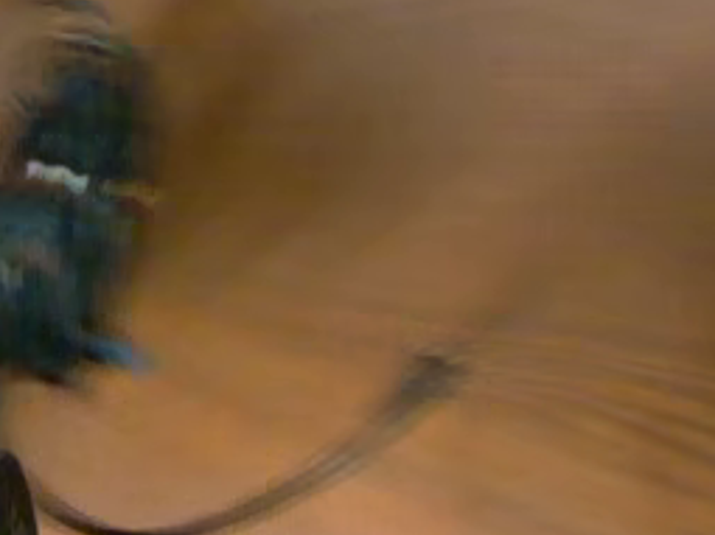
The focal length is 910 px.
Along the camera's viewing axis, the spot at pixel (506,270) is 47 cm out.
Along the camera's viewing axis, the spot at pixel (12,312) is 33 cm out.
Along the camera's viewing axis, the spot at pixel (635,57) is 47 cm out.
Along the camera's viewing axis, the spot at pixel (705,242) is 39 cm out.
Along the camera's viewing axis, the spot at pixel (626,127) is 46 cm out.
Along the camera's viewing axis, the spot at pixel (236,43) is 86 cm out.
